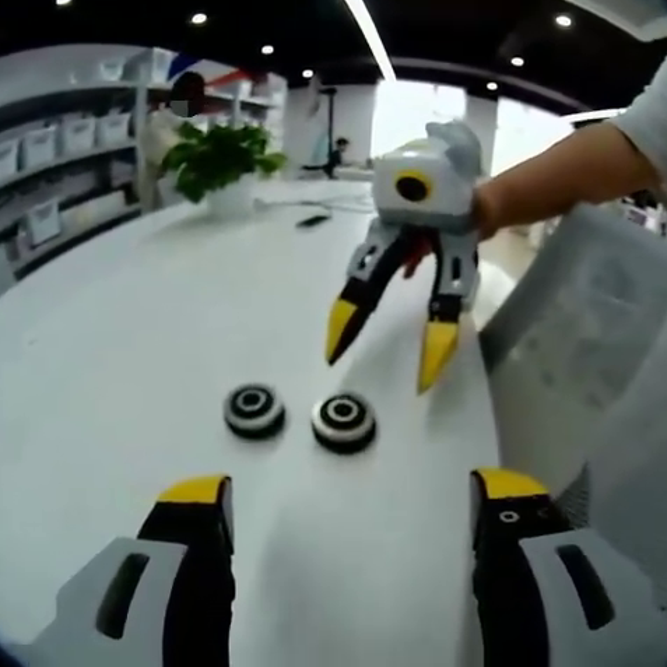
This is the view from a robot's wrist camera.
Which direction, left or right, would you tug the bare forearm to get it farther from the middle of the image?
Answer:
right
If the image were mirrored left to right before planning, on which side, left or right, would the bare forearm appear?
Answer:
left
